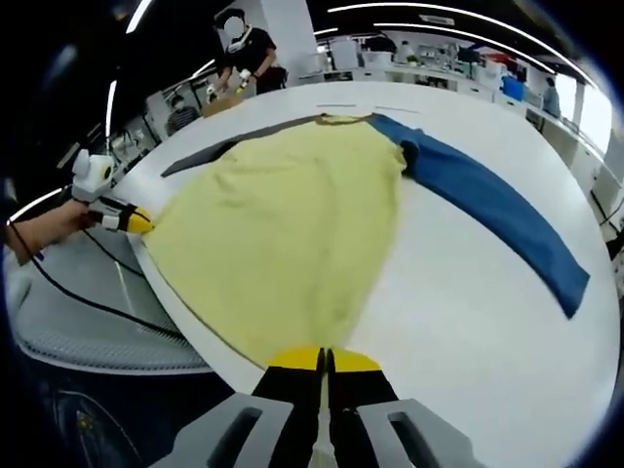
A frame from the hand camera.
(1) how far away is point <227, 322> from the camera in this shot
Solution: Somewhere near 141 mm.
(2) distance camera point <244, 336>
Solution: About 132 mm from the camera.
(3) Which has the lower depth value, point <331, 111> or point <332, 199>?
Solution: Point <332, 199> is closer to the camera.
